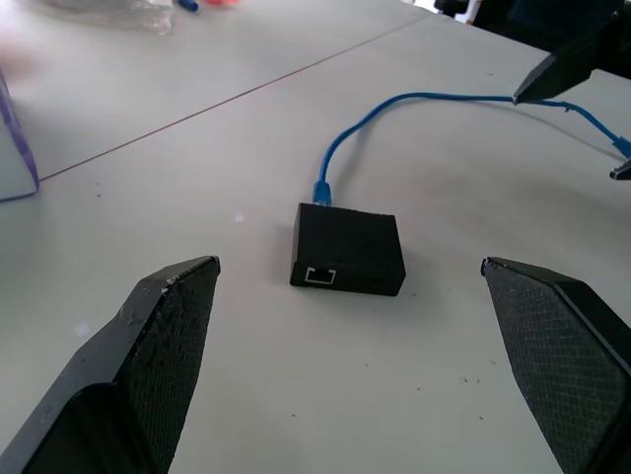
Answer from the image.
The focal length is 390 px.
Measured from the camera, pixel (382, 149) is 28.0 cm away.
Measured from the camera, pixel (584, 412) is 6.4 cm away.
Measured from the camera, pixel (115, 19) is 34.7 cm away.
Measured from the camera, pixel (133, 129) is 24.7 cm away.
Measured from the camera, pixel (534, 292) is 7.9 cm away.
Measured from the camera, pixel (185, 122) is 26.3 cm away.
